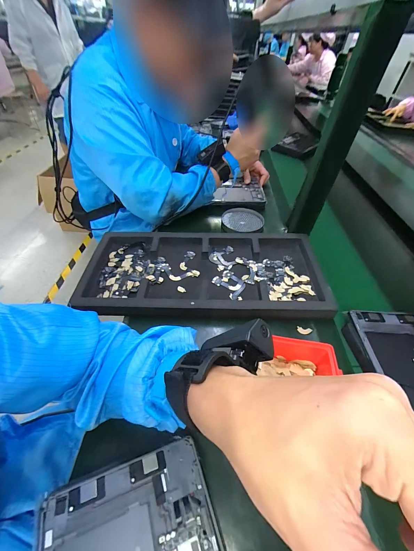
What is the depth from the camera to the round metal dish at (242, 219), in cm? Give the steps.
Opposite edges: (221, 219), (264, 221)
Physical span parallel to the image plane: about 12.4 cm
Span in pixels = sqrt((264 - 221)^2 + (221 - 219)^2) = 43 px
Focal length: about 240 px
Depth = focal length * physical span / span in pixels = 240 * 12.4 / 43 = 69.2 cm
